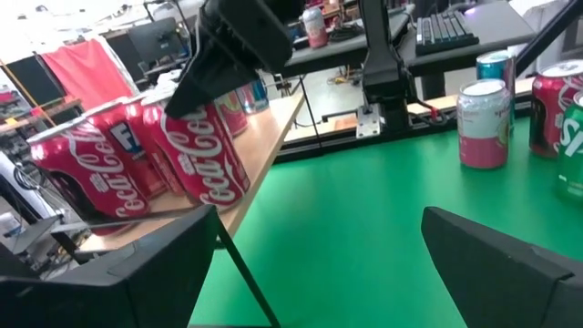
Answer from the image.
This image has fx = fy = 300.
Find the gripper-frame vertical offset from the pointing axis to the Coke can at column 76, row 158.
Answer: Down: 32 mm
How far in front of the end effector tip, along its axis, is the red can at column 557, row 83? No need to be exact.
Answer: 289 mm
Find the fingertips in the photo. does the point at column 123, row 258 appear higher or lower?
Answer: Lower
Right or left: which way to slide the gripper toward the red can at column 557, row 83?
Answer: Right
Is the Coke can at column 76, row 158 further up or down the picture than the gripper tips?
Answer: Up
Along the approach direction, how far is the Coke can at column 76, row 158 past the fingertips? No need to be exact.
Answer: 167 mm
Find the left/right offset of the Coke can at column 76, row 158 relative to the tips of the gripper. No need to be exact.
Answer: Left: 219 mm
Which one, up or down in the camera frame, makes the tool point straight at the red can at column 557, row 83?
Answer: Up
